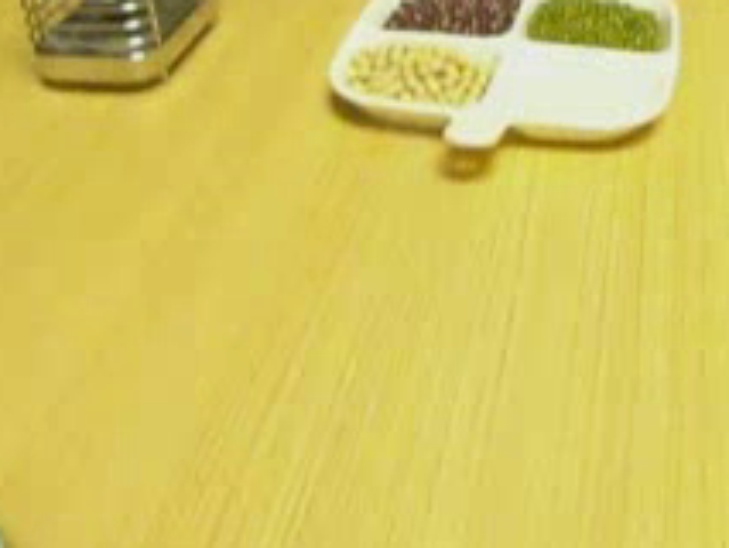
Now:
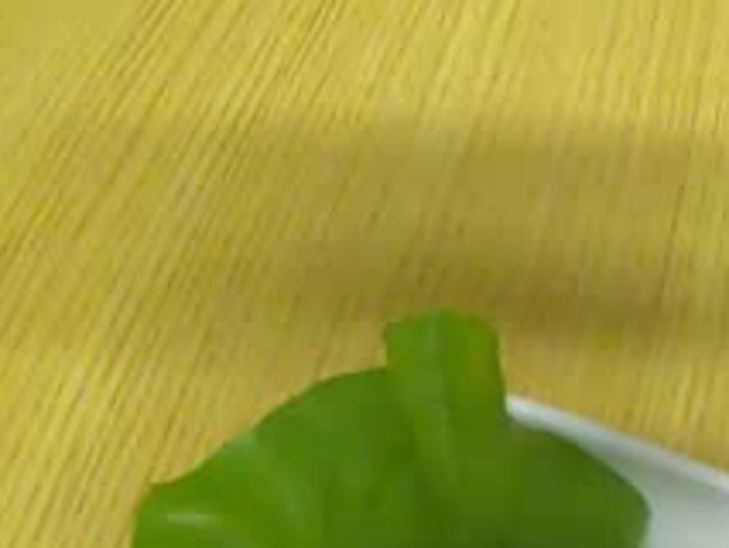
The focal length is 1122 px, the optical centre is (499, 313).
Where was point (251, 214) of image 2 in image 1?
out of view
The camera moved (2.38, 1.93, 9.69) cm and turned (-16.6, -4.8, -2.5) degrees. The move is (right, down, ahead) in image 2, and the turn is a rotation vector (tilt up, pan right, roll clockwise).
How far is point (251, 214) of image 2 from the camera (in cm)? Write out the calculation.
Match in image 1: out of view, so can't triangulate
Depth ≈ 22.9 cm
